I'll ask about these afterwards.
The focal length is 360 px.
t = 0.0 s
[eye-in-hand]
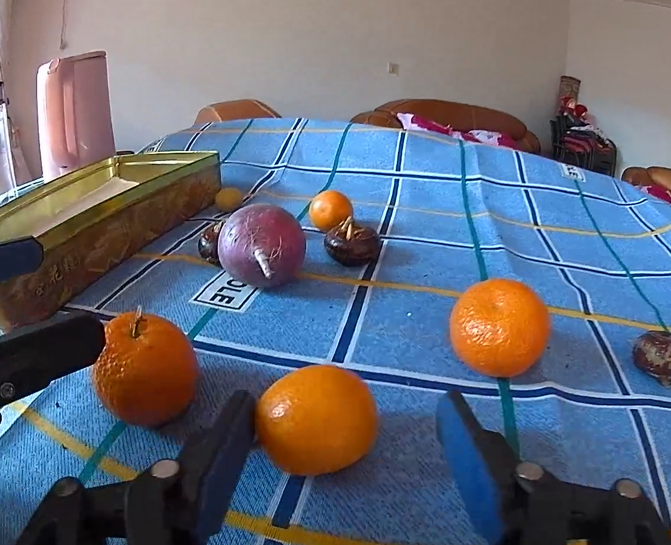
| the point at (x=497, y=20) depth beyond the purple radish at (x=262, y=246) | 252.9 cm. |
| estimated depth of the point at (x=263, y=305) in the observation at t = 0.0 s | 20.3 cm. |
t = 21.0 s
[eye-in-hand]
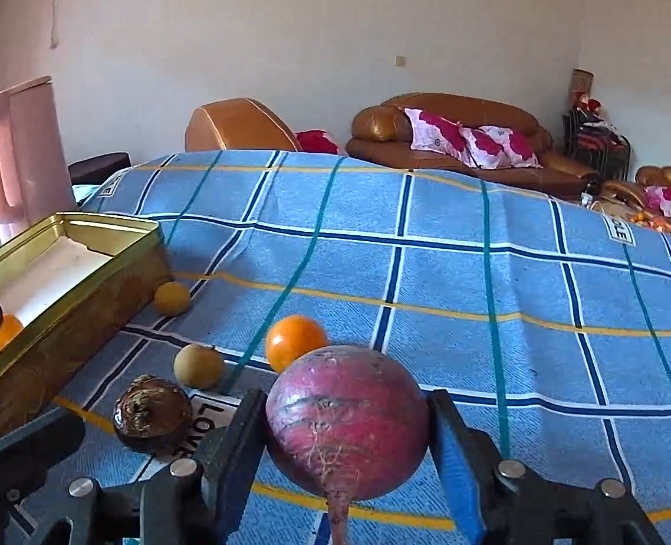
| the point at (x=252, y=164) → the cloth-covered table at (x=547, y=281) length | 33.2 cm. |
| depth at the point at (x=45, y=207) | 36.9 cm. |
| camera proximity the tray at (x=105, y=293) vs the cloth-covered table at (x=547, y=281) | The tray. |
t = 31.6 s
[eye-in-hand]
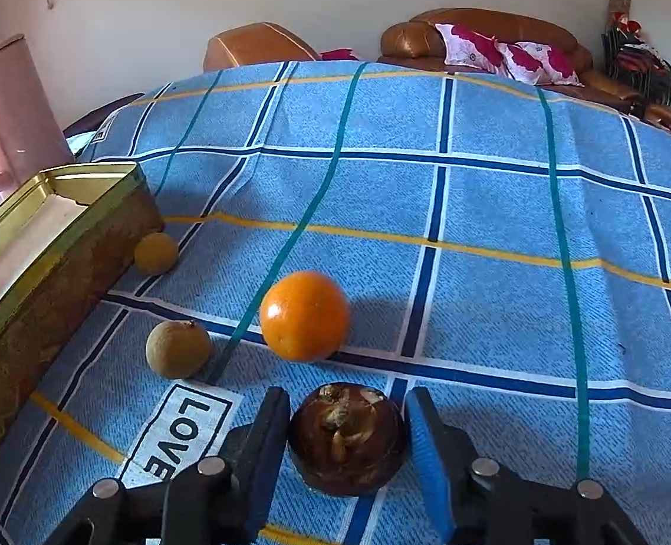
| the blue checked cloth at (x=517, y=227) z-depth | 19.6 cm. |
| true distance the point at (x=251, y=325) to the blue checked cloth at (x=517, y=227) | 16.0 cm. |
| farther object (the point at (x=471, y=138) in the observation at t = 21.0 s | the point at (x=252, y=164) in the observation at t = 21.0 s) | The point at (x=471, y=138) in the observation at t = 21.0 s. |
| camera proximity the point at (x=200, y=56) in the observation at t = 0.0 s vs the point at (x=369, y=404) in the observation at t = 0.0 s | The point at (x=369, y=404) in the observation at t = 0.0 s. |
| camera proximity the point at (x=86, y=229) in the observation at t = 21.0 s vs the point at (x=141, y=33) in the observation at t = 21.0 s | The point at (x=86, y=229) in the observation at t = 21.0 s. |
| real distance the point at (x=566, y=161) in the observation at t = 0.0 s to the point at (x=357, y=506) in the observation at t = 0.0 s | 415.2 cm. |
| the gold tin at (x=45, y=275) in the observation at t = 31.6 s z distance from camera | 15.2 cm. |
